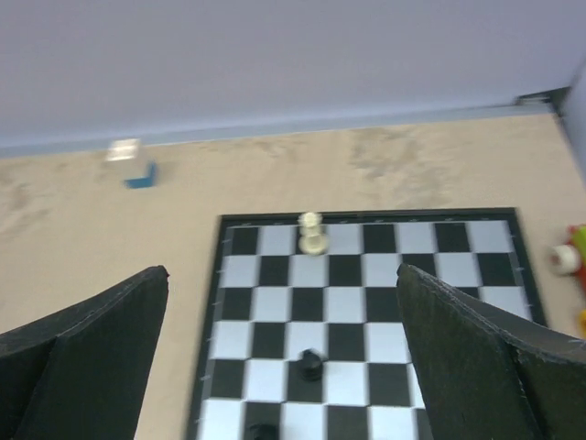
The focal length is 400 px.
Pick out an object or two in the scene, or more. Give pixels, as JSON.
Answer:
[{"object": "board", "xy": [438, 274]}]

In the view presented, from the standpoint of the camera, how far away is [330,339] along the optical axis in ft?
1.191

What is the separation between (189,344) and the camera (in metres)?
0.397

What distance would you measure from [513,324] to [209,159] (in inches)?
18.69

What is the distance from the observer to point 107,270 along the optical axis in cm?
45.5

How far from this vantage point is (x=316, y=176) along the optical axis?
490 millimetres

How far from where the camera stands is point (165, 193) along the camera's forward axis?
19.89 inches

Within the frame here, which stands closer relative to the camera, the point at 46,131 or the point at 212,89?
the point at 212,89

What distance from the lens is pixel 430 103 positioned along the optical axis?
53.3 cm

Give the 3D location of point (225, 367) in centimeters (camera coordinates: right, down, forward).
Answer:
(-6.2, 13.5, 36.1)

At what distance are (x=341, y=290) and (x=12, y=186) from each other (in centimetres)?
48.3

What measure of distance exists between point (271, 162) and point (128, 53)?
215 millimetres

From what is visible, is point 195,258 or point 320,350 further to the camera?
point 195,258

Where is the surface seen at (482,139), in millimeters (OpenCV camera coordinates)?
(230, -97, 488)

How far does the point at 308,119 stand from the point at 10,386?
0.515 m

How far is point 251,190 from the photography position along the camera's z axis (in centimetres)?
49.1

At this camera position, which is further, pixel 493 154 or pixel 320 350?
pixel 493 154

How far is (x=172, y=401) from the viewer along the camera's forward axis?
14.55 inches
